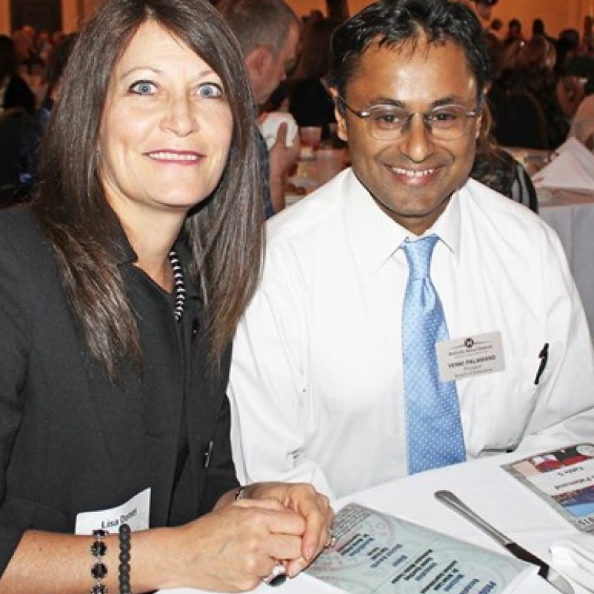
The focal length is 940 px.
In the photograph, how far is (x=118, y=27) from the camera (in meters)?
1.51

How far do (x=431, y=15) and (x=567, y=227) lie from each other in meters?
2.64

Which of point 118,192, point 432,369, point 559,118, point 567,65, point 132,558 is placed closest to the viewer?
point 132,558

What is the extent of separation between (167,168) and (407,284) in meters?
0.62

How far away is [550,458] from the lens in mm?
1588

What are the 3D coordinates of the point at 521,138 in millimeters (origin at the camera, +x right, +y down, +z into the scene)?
(1744, -1231, 7324)

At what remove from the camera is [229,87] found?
1572 millimetres

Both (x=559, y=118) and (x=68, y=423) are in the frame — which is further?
(x=559, y=118)

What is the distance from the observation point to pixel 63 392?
1407 millimetres

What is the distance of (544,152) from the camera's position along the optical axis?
18.7 feet

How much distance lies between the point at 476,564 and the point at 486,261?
0.89 meters

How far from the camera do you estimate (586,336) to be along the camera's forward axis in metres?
2.01

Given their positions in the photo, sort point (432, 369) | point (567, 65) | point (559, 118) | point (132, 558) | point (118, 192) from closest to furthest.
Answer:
point (132, 558), point (118, 192), point (432, 369), point (559, 118), point (567, 65)

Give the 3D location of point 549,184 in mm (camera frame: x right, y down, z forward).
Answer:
(1232, -547, 4586)

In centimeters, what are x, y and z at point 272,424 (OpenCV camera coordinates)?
(-5, 25, 188)

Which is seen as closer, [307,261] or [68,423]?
[68,423]

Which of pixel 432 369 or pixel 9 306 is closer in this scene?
pixel 9 306

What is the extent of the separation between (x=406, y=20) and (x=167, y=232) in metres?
0.63

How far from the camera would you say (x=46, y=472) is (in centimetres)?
144

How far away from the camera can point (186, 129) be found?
4.95 feet

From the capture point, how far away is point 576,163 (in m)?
4.62

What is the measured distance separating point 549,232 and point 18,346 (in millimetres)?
1223

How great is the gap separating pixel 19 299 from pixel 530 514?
821 millimetres
